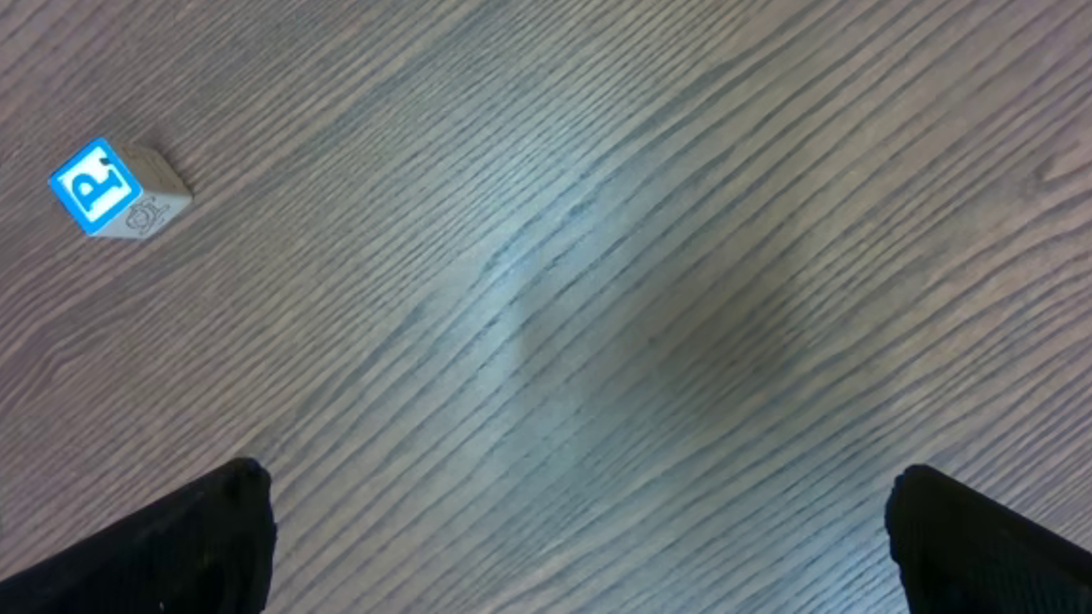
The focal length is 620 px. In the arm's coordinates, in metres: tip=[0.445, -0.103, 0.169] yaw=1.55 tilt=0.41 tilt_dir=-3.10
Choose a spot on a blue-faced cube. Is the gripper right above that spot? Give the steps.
Blue-faced cube: pixel (119, 191)
Where the gripper would land: (607, 341)
Offset right in the image: about -0.198 m
Offset up in the image: about 0.063 m
Image right, in the arm's axes = (cos(yaw), sin(yaw)) = (cos(1.55), sin(1.55)) = (0.021, 1.000)
Image up, in the arm's axes = (-sin(yaw), cos(yaw)) = (-1.000, 0.021)
Move = offset right * image right + offset up * image up = -0.198 * (0.021, 1.000) + 0.063 * (-1.000, 0.021) = (-0.067, -0.197) m
New position = tip + move = (0.445, -0.103) + (-0.067, -0.197) = (0.378, -0.300) m
Length of the move = sqrt((-0.067)^2 + (-0.197)^2) = 0.208 m
Lined up (within 0.02 m)? 0.208 >= 0.02, so no
